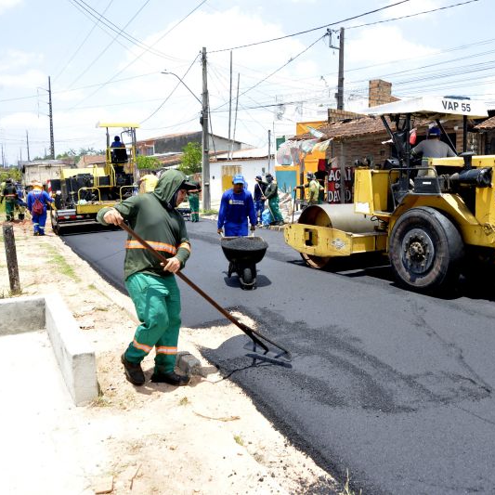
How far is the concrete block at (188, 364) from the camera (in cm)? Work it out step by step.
Edge pixels: (176, 363), (200, 363)
Real span ≈ 19.6 cm
Span in the image = 200 - 176 = 24 px
Focal length ≈ 520 px
Distance from the camera = focal length · real span / span in the image = 520 · 19.6 / 24 = 424.7 cm
